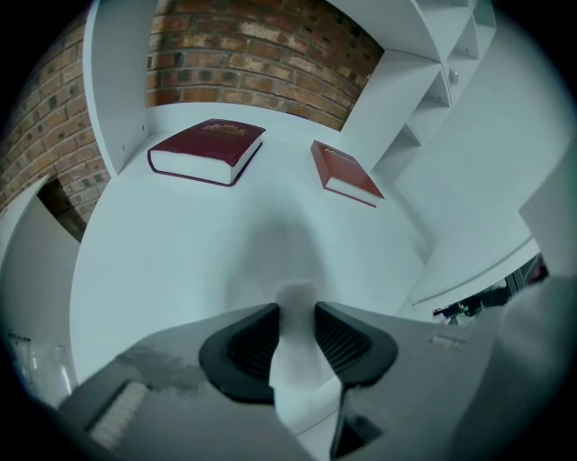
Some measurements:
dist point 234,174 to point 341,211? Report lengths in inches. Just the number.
7.7

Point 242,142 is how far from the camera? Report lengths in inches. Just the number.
8.0

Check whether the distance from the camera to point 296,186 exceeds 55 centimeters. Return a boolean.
False

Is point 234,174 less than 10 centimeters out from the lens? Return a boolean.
False

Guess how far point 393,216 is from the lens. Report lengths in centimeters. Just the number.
33.3

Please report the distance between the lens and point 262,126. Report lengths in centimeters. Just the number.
35.8

